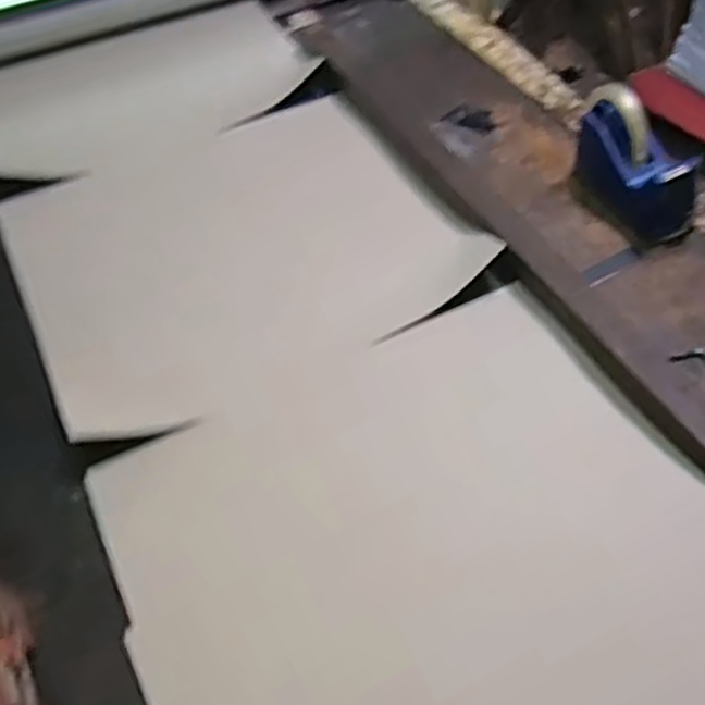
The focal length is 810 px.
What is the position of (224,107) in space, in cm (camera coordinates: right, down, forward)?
(-16.7, -33.3, 115.6)

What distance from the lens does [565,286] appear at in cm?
73.9

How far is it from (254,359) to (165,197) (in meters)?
0.330

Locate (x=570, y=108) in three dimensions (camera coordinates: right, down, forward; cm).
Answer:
(28.9, -32.3, 105.0)

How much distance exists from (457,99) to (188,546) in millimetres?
661

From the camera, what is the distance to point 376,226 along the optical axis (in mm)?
905

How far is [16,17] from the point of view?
1376 millimetres

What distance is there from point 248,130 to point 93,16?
44.7 cm

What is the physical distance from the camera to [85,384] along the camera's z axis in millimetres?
803

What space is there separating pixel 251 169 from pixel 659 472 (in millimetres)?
642

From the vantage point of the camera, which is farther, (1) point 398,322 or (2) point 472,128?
(2) point 472,128

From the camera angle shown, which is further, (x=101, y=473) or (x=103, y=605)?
(x=101, y=473)

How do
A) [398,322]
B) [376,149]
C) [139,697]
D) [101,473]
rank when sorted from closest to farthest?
[139,697]
[101,473]
[398,322]
[376,149]

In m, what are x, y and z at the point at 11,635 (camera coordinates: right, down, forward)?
(-0.229, 0.194, 0.587)

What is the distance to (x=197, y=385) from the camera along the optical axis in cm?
79.6

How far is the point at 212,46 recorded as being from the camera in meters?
1.281

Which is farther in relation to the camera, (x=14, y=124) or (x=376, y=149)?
(x=14, y=124)

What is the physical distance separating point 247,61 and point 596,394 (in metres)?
0.780

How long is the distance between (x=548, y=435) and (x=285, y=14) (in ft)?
2.957

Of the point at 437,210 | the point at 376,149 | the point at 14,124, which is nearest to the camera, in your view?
the point at 437,210

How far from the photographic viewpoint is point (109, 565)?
0.676 m

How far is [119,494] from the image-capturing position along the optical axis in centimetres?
72.3

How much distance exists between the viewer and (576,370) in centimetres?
72.9
